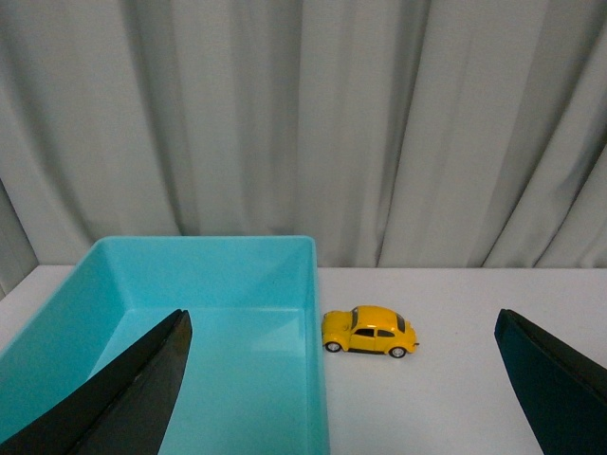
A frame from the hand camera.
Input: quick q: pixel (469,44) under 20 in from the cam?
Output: yes
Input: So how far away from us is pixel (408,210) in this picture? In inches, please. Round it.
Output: Close to 19 in.
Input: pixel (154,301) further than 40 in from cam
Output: no
